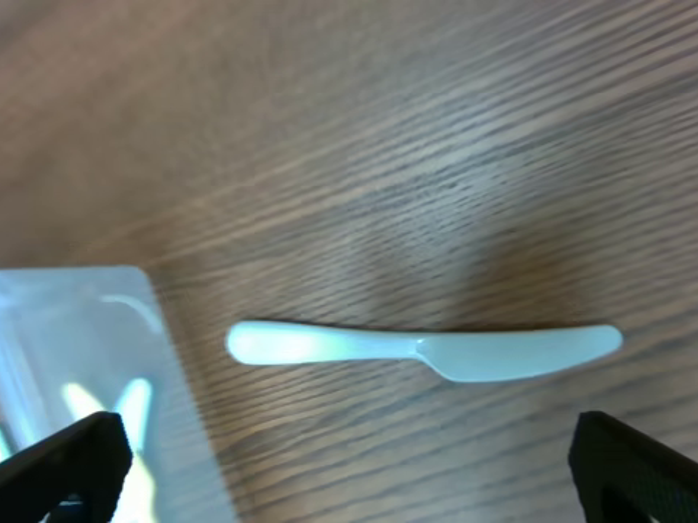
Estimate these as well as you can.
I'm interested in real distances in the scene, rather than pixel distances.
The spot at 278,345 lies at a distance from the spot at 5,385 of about 7.4 inches.
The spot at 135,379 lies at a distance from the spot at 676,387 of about 10.0 inches.
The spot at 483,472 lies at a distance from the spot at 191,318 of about 6.3 inches.
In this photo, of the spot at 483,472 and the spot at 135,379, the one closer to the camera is the spot at 483,472.
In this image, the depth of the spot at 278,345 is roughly 9.1 inches.
